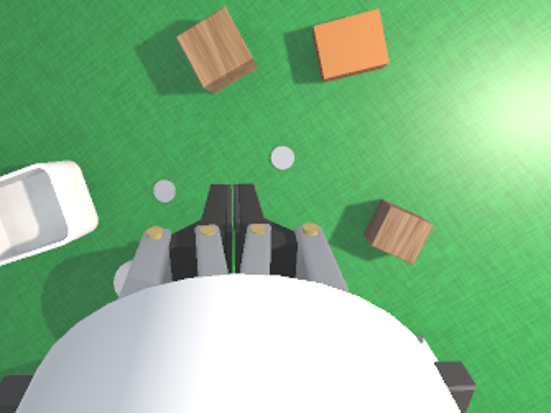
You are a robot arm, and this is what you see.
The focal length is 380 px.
1. please estimate depth for the tray near 27,213
349 mm
2. Do you think the block near 216,51 or the coin near 282,157 is closer to the camera?
The block
3. How far away from the viewer does the cube near 397,231 sit?
304 mm
4. The spot at 305,165 is how far from the camera?
332 mm
5. camera to the spot at 64,94 distance pls
328 mm
